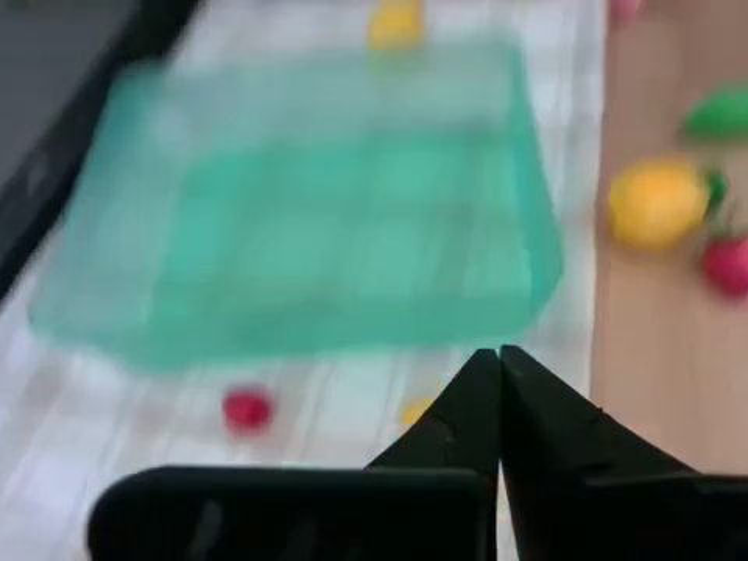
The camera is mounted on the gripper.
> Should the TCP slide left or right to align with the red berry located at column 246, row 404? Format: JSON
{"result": "left"}
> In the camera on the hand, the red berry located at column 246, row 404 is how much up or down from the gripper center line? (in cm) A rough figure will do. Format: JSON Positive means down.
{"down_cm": 9}
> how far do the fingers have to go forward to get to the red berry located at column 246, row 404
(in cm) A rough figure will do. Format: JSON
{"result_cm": 13}
